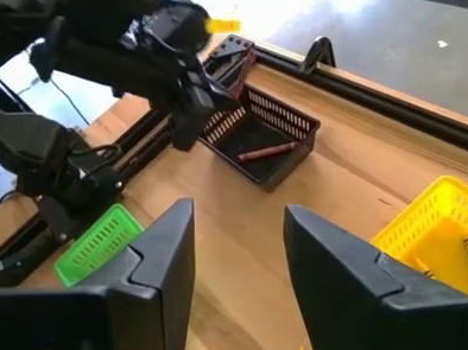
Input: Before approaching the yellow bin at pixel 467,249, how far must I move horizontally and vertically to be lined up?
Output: Right: 0.241 m and down: 0.167 m
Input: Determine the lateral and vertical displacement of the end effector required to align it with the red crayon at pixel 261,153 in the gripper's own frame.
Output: Right: 0.058 m and down: 0.134 m
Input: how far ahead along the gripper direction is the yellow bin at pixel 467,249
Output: Approximately 0.224 m
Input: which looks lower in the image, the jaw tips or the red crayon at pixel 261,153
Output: The jaw tips
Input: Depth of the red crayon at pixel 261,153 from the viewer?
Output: Approximately 0.535 m
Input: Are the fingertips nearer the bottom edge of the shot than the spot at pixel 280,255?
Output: No
